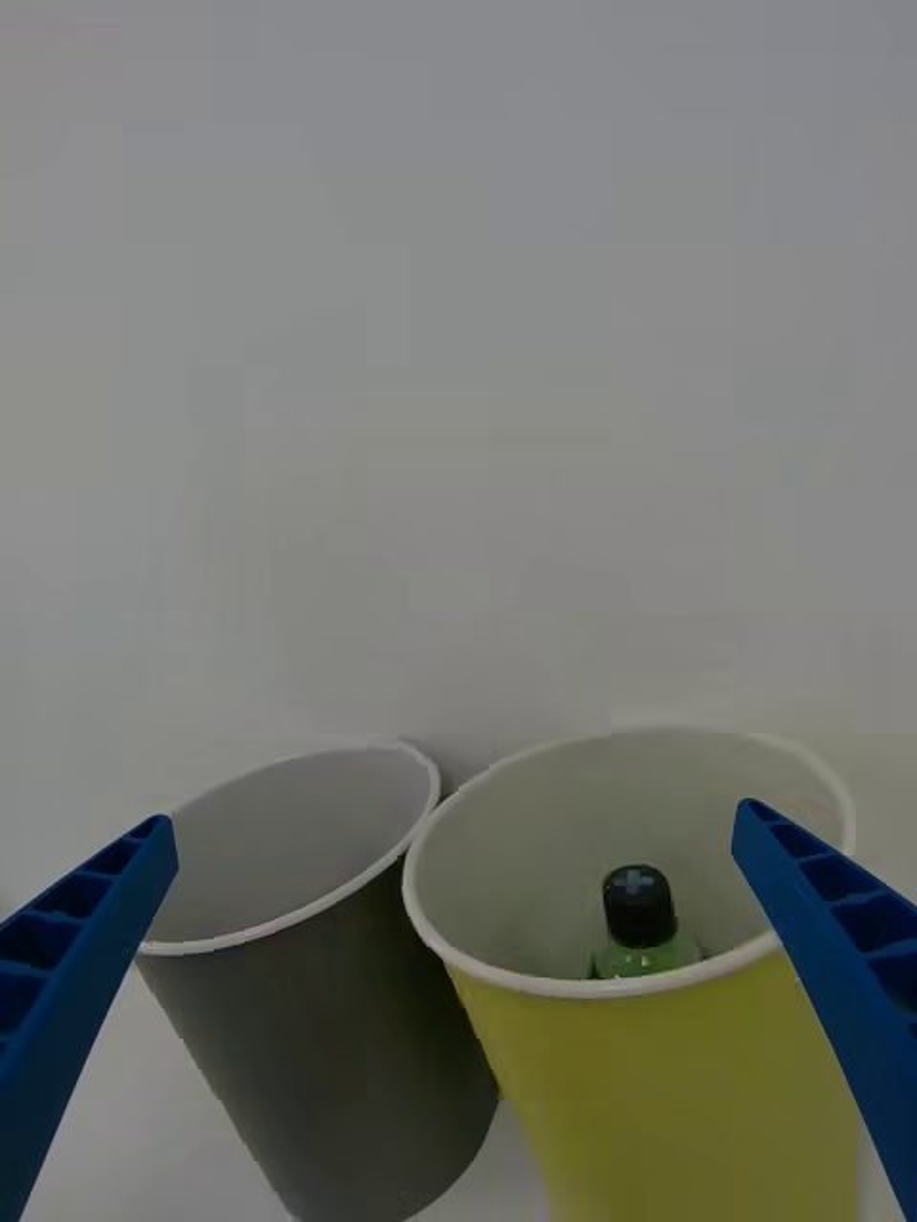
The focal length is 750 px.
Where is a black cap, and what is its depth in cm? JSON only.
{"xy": [635, 905], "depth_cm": 33.2}
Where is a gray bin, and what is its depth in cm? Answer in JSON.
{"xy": [285, 940], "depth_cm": 35.2}
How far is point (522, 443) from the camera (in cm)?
42.7
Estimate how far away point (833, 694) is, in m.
0.40
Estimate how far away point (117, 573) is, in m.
0.56
